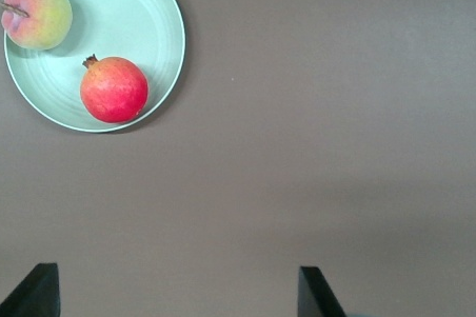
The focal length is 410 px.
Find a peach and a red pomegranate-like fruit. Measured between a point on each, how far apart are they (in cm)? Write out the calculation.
Peach: at (36, 14), depth ≈ 46.2 cm
Red pomegranate-like fruit: at (115, 90), depth ≈ 47.1 cm
Difference across the image ≈ 12.4 cm
Depth difference = 47.1 − 46.2 = 0.9 cm
Straight-line distance = √(difference across the image² + depth difference²) = √(12.4² + 0.9²) = 12.4 cm
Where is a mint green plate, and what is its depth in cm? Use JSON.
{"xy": [131, 7], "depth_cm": 53.3}
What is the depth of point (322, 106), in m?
0.54
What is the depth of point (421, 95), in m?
0.55
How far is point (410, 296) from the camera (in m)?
0.56
